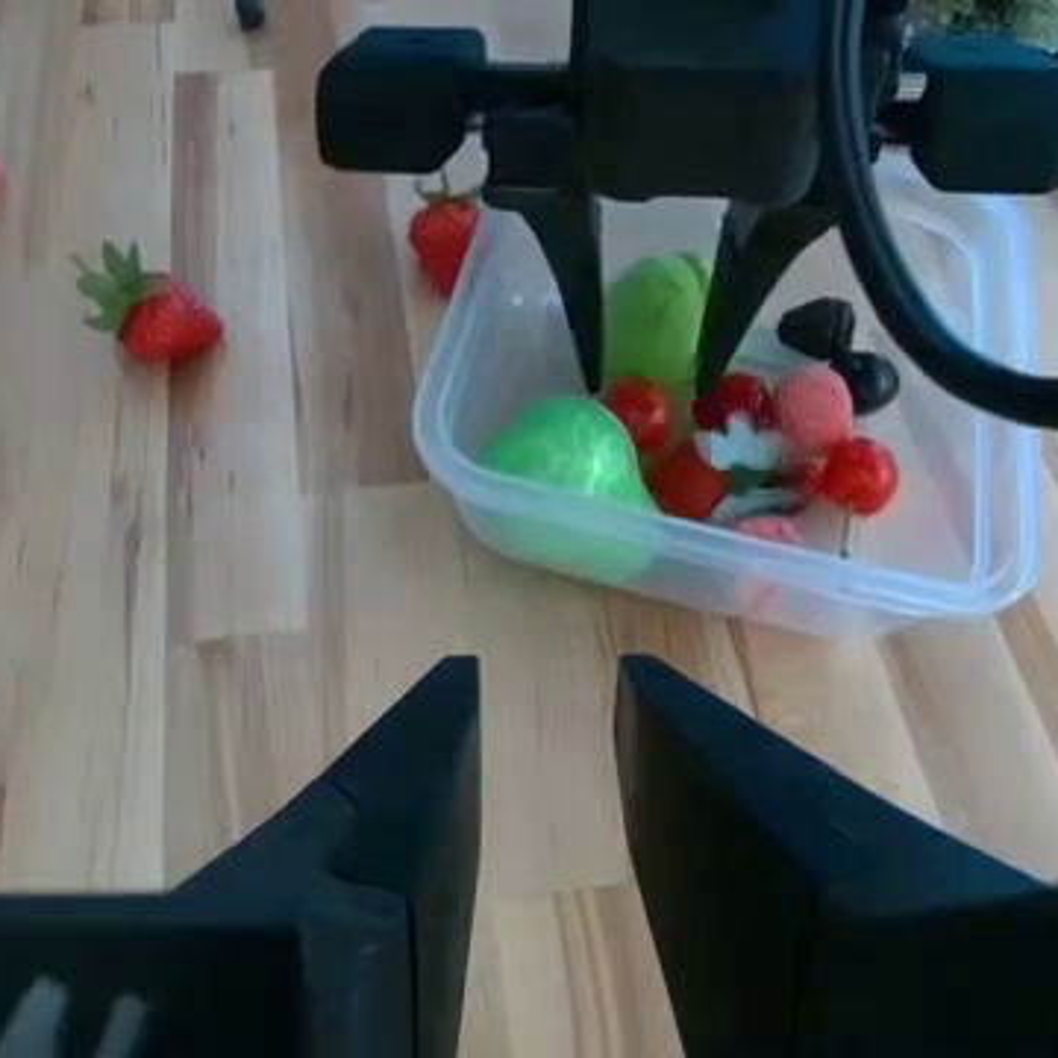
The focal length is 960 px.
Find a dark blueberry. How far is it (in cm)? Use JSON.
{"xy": [821, 324], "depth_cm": 34.0}
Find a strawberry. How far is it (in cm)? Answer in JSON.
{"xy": [154, 312], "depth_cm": 32.8}
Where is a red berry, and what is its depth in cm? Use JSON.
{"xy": [639, 398], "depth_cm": 31.8}
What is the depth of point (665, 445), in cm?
32.0
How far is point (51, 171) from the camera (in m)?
0.376
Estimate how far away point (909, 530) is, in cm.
32.4
